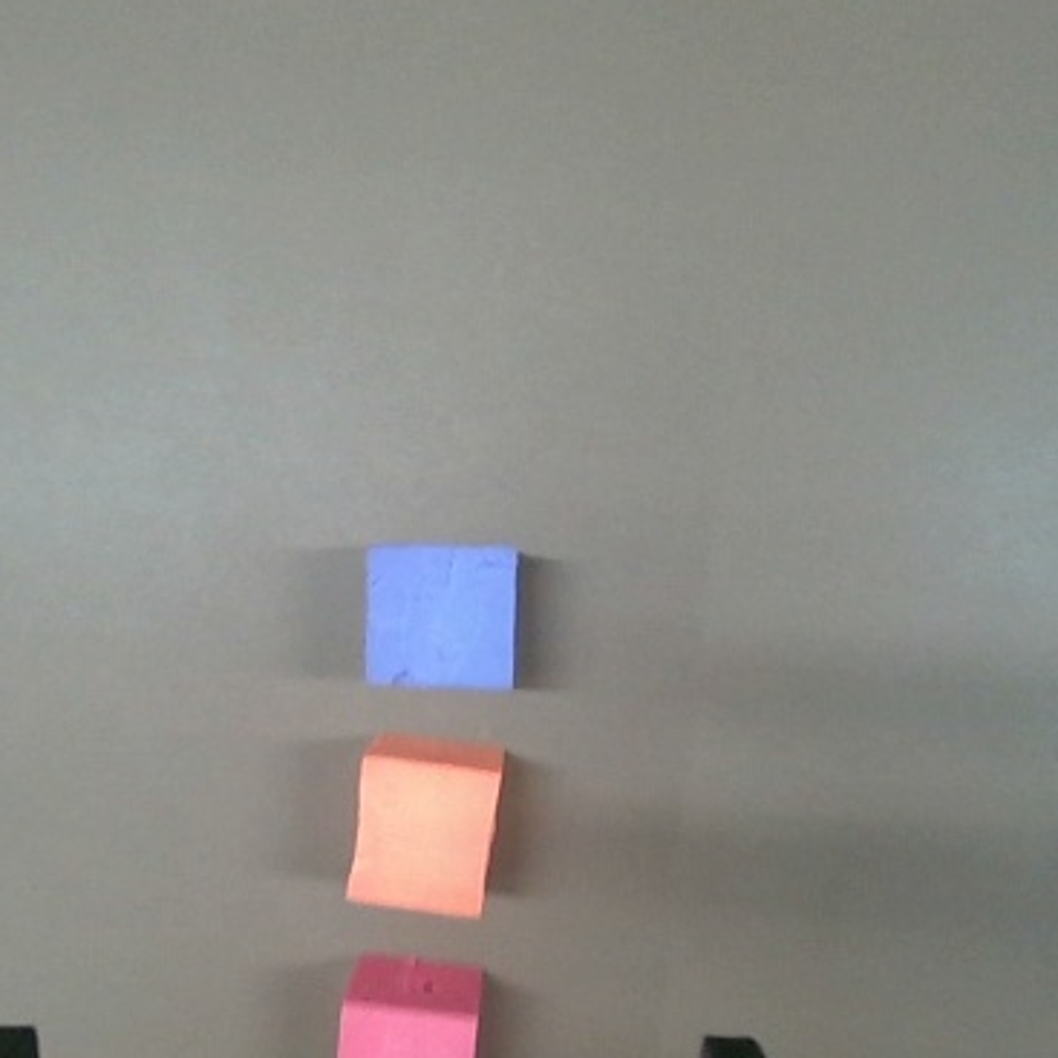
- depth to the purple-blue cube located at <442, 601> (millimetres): 462
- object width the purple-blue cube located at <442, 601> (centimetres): 6.1
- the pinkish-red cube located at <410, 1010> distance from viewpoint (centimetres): 48.3
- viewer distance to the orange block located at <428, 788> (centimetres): 47.1
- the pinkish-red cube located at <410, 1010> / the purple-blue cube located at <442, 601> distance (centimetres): 17.7
